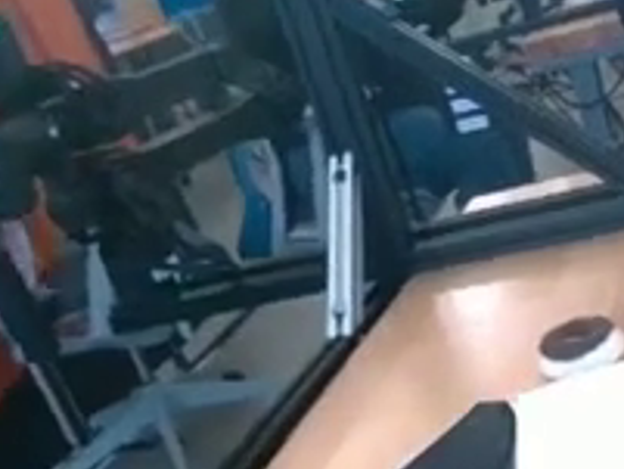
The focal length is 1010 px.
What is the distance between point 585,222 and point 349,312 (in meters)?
0.19

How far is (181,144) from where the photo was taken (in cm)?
94.3

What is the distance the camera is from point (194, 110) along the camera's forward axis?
95.2cm

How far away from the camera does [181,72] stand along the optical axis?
37.09 inches

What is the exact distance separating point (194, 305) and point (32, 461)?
2121 millimetres

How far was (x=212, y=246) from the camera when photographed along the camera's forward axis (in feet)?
3.07

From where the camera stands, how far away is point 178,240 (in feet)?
3.06

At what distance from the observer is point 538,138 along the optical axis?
73.7 cm

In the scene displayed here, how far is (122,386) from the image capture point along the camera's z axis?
3133mm

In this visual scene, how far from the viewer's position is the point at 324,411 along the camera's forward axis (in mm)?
615

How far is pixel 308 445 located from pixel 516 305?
177mm

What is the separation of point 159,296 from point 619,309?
0.47 m

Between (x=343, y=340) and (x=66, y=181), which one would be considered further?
(x=66, y=181)

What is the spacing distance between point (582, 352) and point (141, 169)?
50.3 cm

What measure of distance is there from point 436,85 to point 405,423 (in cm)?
30.5

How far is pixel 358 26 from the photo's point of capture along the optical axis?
2.524ft

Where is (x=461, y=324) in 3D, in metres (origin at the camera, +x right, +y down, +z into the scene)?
(0.100, 0.060, 0.668)

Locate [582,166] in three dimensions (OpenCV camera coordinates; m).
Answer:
(0.201, -0.052, 0.735)

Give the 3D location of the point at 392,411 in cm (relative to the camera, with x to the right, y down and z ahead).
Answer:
(4.7, 10.1, 57.8)
